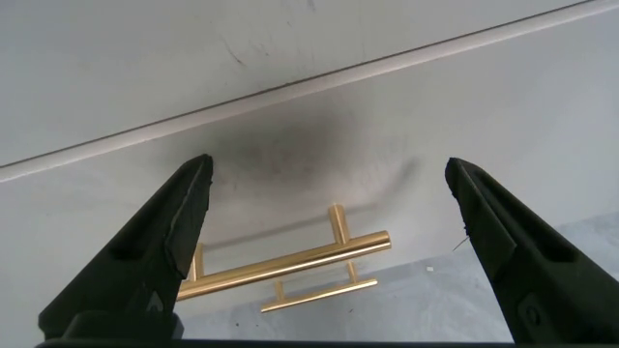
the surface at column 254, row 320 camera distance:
63.6 cm
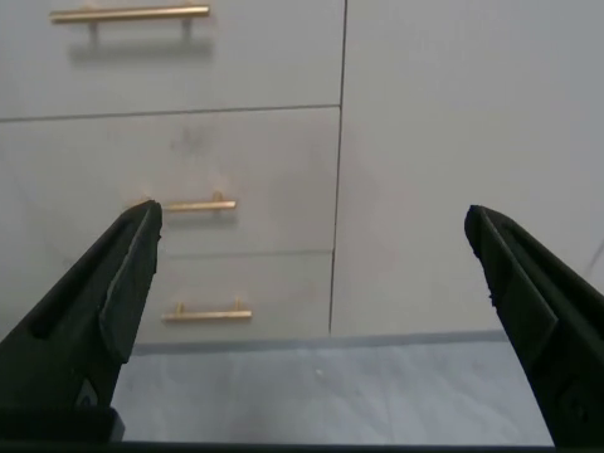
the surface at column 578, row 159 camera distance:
60.0 cm
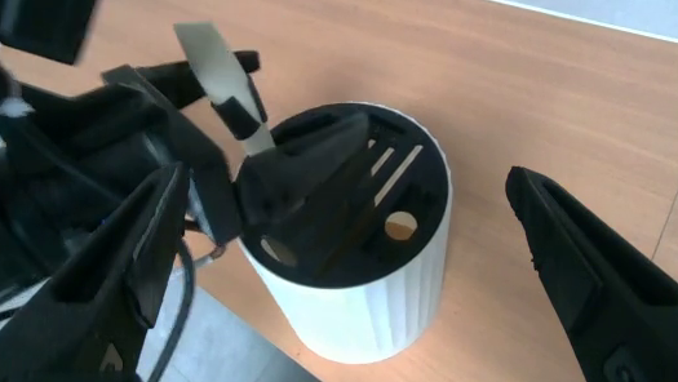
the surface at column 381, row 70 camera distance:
62.9 cm
